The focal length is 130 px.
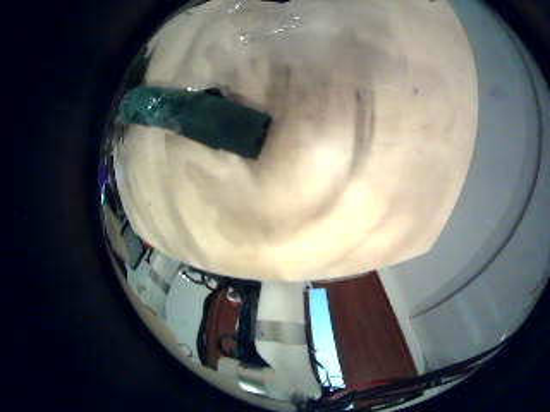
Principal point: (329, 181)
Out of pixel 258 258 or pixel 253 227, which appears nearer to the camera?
pixel 253 227

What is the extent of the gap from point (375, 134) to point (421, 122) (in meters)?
0.058

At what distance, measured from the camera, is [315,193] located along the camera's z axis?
4.99 inches

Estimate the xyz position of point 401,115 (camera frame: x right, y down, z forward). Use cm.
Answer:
(6.8, -6.2, 10.5)

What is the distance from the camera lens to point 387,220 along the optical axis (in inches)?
6.30

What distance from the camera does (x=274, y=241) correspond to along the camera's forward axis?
14.8 cm

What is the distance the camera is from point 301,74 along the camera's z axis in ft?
0.267

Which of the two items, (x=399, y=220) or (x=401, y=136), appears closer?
(x=401, y=136)

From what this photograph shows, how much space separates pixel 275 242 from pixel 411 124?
20.9 cm

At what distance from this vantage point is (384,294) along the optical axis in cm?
91.5

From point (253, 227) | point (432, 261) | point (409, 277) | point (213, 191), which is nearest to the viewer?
point (213, 191)

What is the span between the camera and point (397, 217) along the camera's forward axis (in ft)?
0.527

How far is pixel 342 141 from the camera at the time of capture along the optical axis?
0.358 feet

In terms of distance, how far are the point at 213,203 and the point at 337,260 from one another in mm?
189

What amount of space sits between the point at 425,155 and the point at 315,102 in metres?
0.131

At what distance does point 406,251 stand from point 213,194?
322 millimetres

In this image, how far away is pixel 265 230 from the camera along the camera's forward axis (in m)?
0.139

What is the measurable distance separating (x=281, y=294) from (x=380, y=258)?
0.205 metres

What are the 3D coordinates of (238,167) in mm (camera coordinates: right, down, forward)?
(-86, -13, 104)

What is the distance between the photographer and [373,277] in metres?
1.128

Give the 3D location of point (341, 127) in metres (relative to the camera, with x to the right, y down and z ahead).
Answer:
(0.009, -0.045, 0.104)

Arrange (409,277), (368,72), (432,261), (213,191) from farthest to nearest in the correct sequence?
(409,277) > (432,261) > (213,191) > (368,72)

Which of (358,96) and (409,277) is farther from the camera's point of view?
(409,277)
